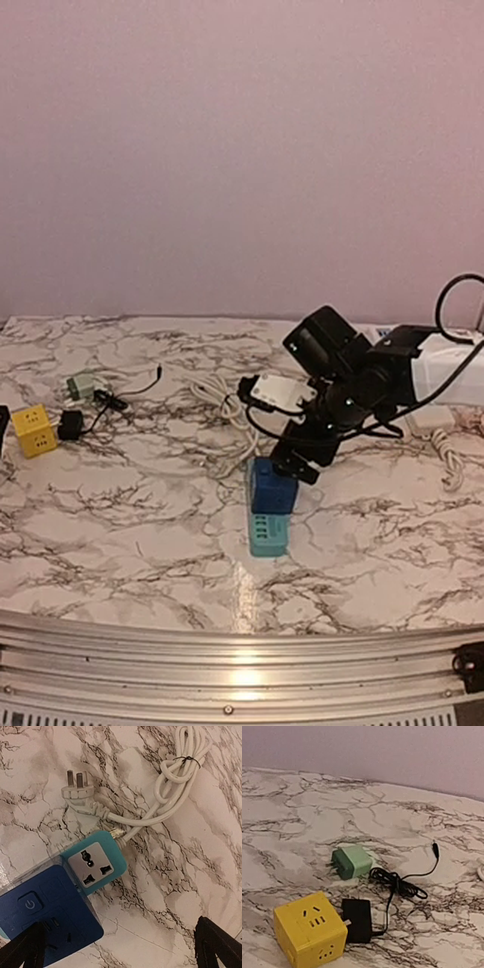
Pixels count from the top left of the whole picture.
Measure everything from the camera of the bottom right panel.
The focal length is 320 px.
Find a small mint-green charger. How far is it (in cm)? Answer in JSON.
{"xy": [353, 861], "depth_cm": 43.0}
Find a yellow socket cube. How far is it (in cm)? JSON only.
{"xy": [308, 930], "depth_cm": 30.9}
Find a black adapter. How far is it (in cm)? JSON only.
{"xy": [358, 921], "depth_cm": 37.4}
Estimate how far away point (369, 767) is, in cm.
61.7
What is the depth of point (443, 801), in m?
0.646
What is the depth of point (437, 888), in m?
0.473
